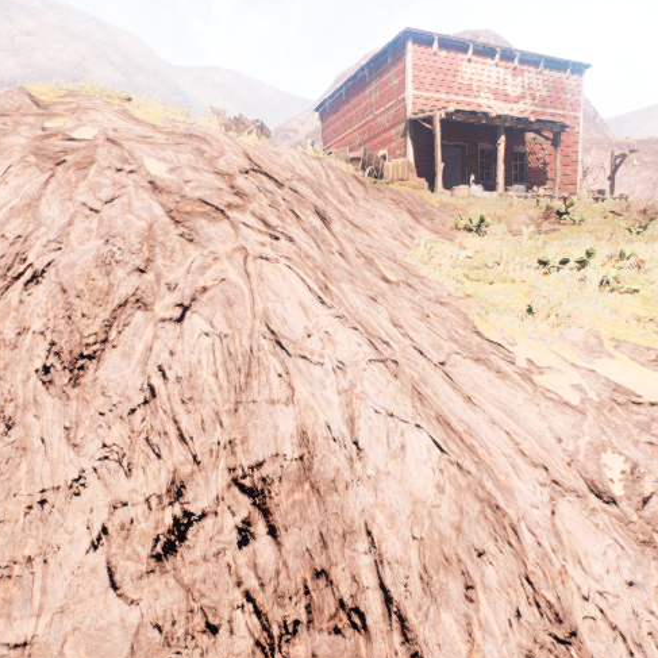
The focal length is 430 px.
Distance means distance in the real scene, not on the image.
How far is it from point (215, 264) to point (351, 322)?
41.2 inches

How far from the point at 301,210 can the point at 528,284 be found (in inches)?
126

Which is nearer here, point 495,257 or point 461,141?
point 495,257

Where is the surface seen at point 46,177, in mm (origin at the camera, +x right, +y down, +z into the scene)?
(-2171, -1156, 3293)

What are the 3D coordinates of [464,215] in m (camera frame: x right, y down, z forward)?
(3.24, -2.72, 10.73)

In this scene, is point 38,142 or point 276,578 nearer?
point 276,578

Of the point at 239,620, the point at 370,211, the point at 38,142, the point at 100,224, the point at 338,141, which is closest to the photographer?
the point at 239,620

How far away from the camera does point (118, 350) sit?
2539 mm

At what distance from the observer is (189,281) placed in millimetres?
2793

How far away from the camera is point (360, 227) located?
7080 millimetres

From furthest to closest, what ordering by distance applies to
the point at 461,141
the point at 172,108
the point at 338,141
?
the point at 338,141 → the point at 461,141 → the point at 172,108

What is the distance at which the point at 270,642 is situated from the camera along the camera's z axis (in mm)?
2053

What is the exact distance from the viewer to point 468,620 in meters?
2.26

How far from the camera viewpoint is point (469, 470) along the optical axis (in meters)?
2.76

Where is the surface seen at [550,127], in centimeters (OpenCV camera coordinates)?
(883, -802, 1813)

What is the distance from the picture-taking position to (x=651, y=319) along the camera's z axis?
4.90 m

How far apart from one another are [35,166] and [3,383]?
188 centimetres

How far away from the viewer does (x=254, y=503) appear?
7.45 feet

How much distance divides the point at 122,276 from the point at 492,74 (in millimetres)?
21105

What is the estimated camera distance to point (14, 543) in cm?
215

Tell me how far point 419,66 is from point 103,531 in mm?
19692

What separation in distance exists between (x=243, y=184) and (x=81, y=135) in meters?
1.53

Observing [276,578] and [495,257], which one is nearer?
[276,578]
